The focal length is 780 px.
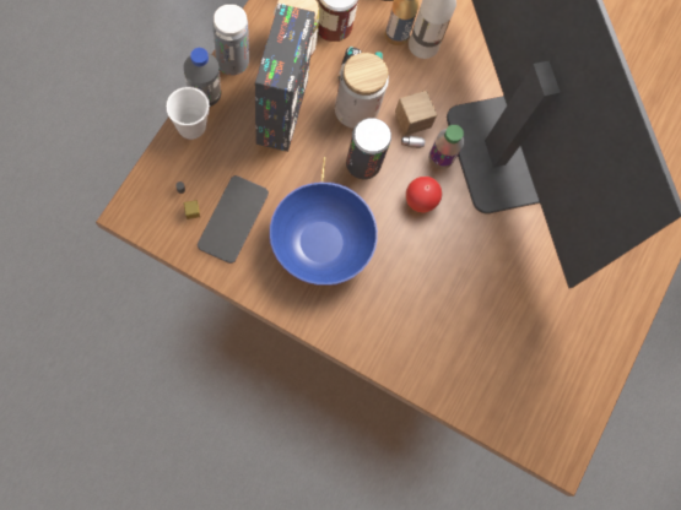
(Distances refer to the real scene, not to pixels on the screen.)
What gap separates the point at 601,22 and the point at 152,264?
4.562 feet

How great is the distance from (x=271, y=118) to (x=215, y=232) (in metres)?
0.22

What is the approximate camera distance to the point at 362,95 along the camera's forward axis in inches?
52.94

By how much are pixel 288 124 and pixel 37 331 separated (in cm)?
108.3

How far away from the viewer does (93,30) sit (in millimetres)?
2297

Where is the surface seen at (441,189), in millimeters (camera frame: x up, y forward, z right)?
(116, 1398, 176)

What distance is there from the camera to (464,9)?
1.56 m

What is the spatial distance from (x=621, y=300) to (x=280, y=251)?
0.61m

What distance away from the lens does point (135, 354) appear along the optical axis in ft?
6.65

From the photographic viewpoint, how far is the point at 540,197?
1.35m

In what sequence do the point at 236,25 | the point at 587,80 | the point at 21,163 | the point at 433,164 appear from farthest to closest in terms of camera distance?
the point at 21,163, the point at 433,164, the point at 236,25, the point at 587,80

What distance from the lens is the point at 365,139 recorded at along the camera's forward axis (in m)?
1.33

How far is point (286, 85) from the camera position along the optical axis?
1.23 m

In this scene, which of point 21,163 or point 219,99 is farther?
point 21,163

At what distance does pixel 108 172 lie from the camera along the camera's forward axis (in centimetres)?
217.0

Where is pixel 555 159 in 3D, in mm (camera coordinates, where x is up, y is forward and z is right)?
(150, 1270, 338)
